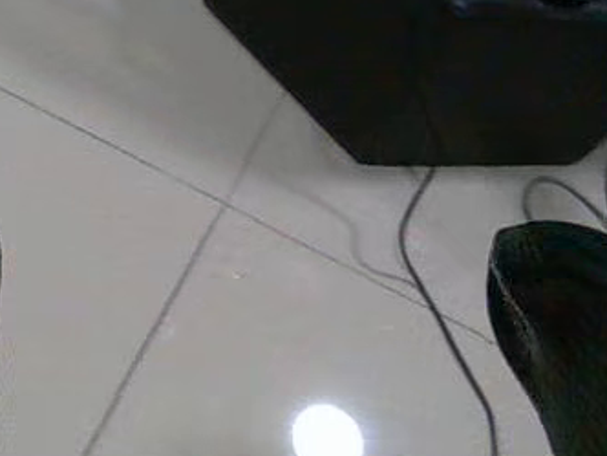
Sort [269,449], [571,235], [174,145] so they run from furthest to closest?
[174,145] → [269,449] → [571,235]

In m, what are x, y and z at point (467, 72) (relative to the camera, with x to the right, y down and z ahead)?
(0.197, -0.192, 0.943)

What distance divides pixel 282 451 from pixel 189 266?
245 mm

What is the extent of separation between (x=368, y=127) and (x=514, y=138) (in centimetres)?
21.5

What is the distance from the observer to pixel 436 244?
1051 millimetres

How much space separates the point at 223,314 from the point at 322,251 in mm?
164

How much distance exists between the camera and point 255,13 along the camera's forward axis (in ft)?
3.564

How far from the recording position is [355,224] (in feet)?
3.381

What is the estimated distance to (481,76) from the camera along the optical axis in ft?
3.137

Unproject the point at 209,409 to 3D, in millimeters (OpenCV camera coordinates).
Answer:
(-109, 205, 854)

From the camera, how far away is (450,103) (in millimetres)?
993

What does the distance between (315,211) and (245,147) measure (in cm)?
13.3

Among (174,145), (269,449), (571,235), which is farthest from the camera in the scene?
(174,145)

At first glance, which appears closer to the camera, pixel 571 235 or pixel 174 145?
pixel 571 235

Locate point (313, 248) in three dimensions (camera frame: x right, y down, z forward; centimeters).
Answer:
(1.0, 2.5, 99.4)

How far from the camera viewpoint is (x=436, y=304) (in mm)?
1004

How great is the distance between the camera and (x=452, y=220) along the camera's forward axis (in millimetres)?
1081

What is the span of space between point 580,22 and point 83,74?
0.647 metres

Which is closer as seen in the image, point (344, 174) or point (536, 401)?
point (536, 401)

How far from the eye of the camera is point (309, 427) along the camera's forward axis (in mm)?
878

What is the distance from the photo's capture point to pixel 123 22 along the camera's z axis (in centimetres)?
109.8

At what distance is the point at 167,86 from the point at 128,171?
0.161 meters

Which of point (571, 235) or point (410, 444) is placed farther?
point (410, 444)
